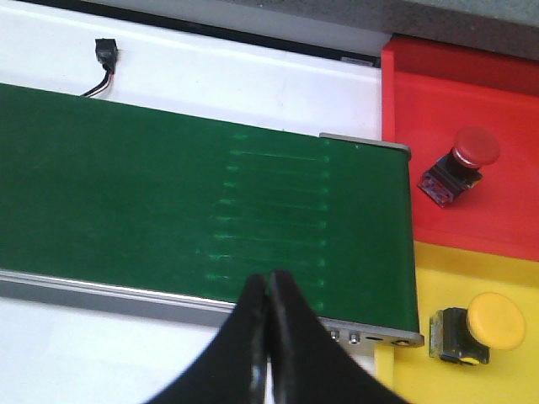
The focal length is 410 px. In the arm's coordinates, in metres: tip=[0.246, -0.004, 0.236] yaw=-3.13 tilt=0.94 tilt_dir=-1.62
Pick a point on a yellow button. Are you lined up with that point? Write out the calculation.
Yellow button: at (497, 323)
Going straight down, the gripper lands at: (254, 391)
Offset right in the image ~ 0.158 m
Offset up in the image ~ 0.040 m
Image right, in the arm's axes = (cos(yaw), sin(yaw)) = (cos(-3.13), sin(-3.13)) = (-1.000, -0.012)
Image up, in the arm's axes = (-sin(yaw), cos(yaw)) = (0.012, -1.000)
Move = offset right * image right + offset up * image up = 0.158 * (-1.000, -0.012) + 0.040 * (0.012, -1.000) = (-0.158, -0.042) m
New position = tip + move = (0.246, -0.004) + (-0.158, -0.042) = (0.088, -0.046) m
Distance to move = sqrt((-0.158)**2 + (-0.042)**2) = 0.163 m
Lined up (within 0.02 m)? 0.163 >= 0.02, so no
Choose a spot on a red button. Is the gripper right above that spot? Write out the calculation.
Red button: at (476, 149)
Going straight down, the gripper lands at: (254, 391)
Offset right in the image ~ 0.182 m
Offset up in the image ~ 0.182 m
Image right, in the arm's axes = (cos(yaw), sin(yaw)) = (cos(-3.13), sin(-3.13)) = (-1.000, -0.012)
Image up, in the arm's axes = (-sin(yaw), cos(yaw)) = (0.012, -1.000)
Move = offset right * image right + offset up * image up = 0.182 * (-1.000, -0.012) + 0.182 * (0.012, -1.000) = (-0.180, -0.184) m
New position = tip + move = (0.246, -0.004) + (-0.180, -0.184) = (0.066, -0.188) m
Distance to move = sqrt((-0.180)**2 + (-0.184)**2) = 0.257 m
Lined up (within 0.02 m)? 0.257 >= 0.02, so no
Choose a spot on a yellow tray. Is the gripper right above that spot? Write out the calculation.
Yellow tray: at (453, 275)
Going straight down, the gripper lands at: (254, 391)
Offset right in the image ~ 0.176 m
Offset up in the image ~ 0.103 m
Image right, in the arm's axes = (cos(yaw), sin(yaw)) = (cos(-3.13), sin(-3.13)) = (-1.000, -0.012)
Image up, in the arm's axes = (-sin(yaw), cos(yaw)) = (0.012, -1.000)
Move = offset right * image right + offset up * image up = 0.176 * (-1.000, -0.012) + 0.103 * (0.012, -1.000) = (-0.175, -0.105) m
New position = tip + move = (0.246, -0.004) + (-0.175, -0.105) = (0.071, -0.109) m
Distance to move = sqrt((-0.175)**2 + (-0.105)**2) = 0.204 m
Lined up (within 0.02 m)? 0.204 >= 0.02, so no
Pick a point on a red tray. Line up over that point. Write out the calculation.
Red tray: at (442, 88)
Going straight down, the gripper lands at: (254, 391)
Offset right in the image ~ 0.219 m
Offset up in the image ~ 0.330 m
Image right, in the arm's axes = (cos(yaw), sin(yaw)) = (cos(-3.13), sin(-3.13)) = (-1.000, -0.012)
Image up, in the arm's axes = (-sin(yaw), cos(yaw)) = (0.012, -1.000)
Move = offset right * image right + offset up * image up = 0.219 * (-1.000, -0.012) + 0.330 * (0.012, -1.000) = (-0.215, -0.333) m
New position = tip + move = (0.246, -0.004) + (-0.215, -0.333) = (0.031, -0.337) m
Distance to move = sqrt((-0.215)**2 + (-0.333)**2) = 0.396 m
Lined up before the move (within 0.02 m)? 0.396 >= 0.02, so no
